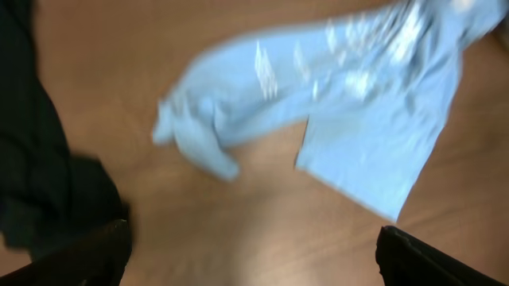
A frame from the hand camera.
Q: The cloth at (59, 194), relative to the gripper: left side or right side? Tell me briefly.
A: To line up with the cloth at (59, 194), the gripper must shift left.
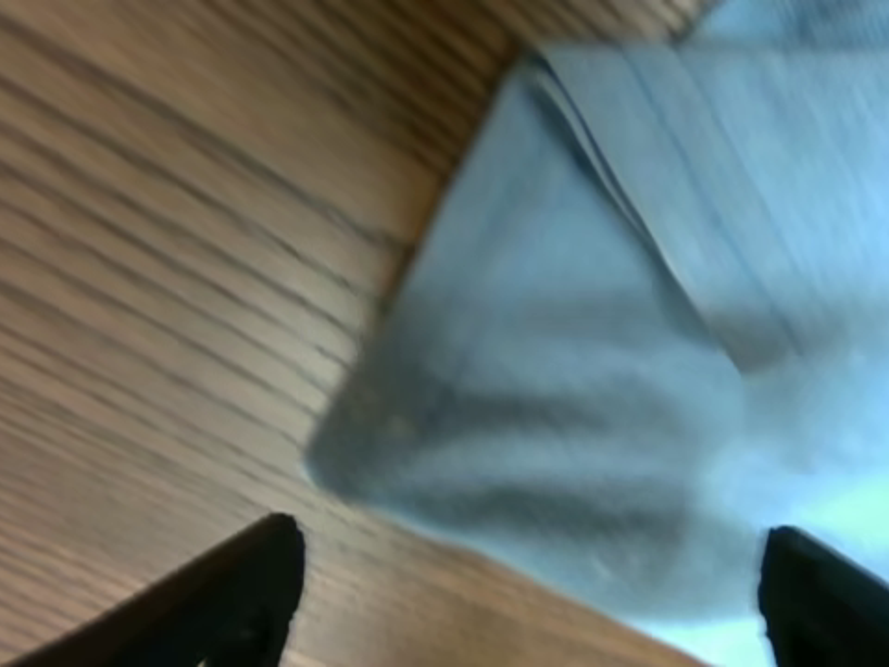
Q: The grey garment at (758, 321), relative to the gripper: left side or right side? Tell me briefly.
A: To line up with the grey garment at (758, 321), the gripper must shift right.
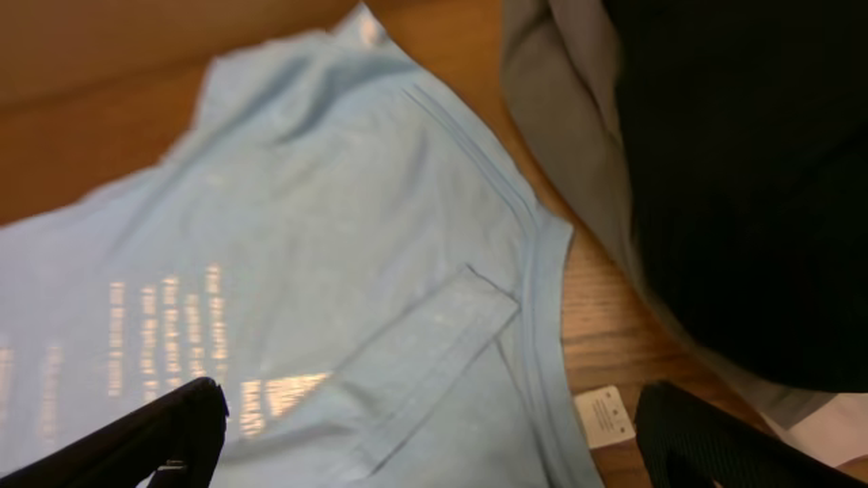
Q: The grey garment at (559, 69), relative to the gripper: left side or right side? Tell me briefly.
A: To line up with the grey garment at (559, 69), the gripper must shift right.
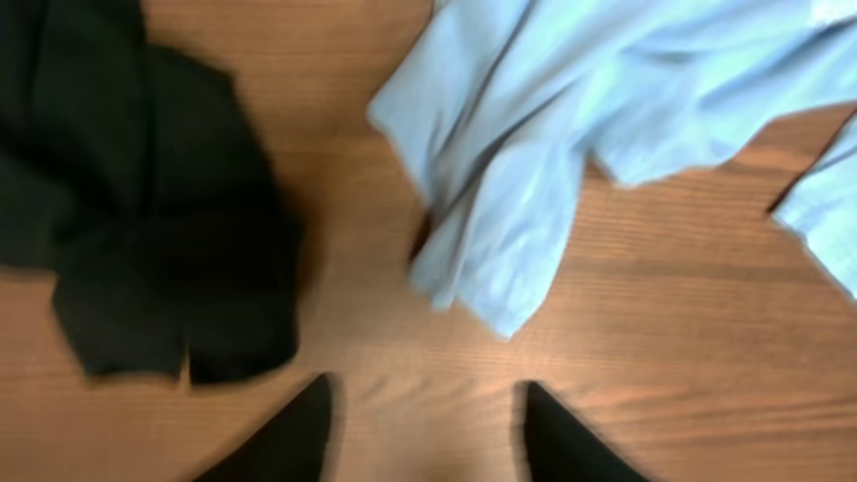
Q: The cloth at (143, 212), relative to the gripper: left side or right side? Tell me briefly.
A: To line up with the cloth at (143, 212), the gripper must shift left.
